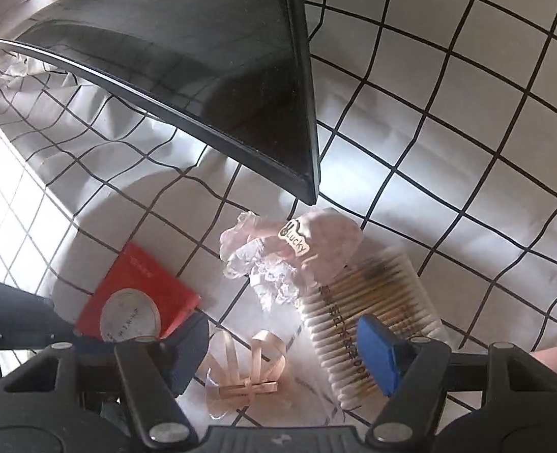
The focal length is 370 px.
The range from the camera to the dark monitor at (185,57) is 0.14 meters.
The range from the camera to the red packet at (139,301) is 0.25 meters.
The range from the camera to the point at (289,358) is 0.22 meters.
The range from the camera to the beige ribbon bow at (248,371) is 0.22 meters.
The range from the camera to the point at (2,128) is 0.30 meters.
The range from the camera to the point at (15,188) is 0.27 meters.
